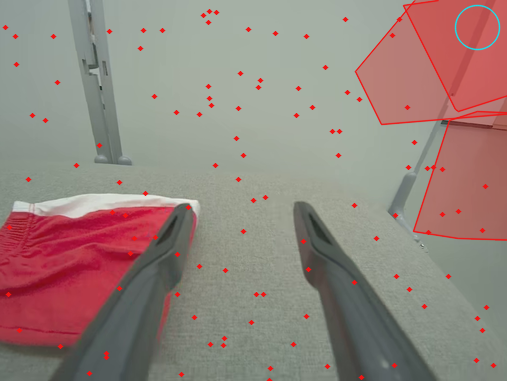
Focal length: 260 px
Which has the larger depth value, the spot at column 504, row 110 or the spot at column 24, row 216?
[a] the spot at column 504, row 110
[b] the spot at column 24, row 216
a
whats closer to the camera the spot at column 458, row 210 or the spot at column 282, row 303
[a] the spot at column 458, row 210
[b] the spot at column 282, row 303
b
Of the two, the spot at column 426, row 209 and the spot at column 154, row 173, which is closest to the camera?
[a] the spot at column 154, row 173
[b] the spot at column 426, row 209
a
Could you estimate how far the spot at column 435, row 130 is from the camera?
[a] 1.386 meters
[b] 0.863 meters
b
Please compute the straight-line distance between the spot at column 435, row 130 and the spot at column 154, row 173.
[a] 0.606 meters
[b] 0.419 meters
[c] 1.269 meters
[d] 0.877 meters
d
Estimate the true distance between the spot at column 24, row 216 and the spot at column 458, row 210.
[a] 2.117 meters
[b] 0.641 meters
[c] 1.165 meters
a
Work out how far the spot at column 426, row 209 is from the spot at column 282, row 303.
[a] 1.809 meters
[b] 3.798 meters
a
